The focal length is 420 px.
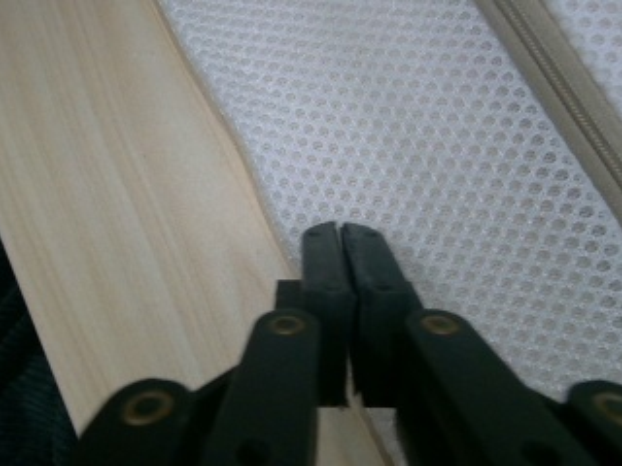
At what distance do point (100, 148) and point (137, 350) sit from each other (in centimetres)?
6.0

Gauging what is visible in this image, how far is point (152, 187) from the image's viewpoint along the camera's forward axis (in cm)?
12.1

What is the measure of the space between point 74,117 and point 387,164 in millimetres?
94

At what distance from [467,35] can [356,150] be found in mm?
42

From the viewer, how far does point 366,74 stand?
11.5 centimetres

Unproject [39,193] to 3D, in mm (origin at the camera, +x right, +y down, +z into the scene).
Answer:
(-82, -12, 125)

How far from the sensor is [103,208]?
4.83 inches

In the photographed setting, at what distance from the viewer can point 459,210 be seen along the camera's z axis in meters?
0.109

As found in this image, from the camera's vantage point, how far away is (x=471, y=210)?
0.109 m

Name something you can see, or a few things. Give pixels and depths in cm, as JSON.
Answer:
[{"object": "beige zipper", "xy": [591, 166], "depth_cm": 10.5}]

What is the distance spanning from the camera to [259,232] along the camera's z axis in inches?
4.58

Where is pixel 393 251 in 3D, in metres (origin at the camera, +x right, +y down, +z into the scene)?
(0.022, 0.005, 0.111)

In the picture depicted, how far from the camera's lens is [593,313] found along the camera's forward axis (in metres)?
0.104

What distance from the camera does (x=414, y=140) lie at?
0.366 ft

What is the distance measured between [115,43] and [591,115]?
0.438 ft
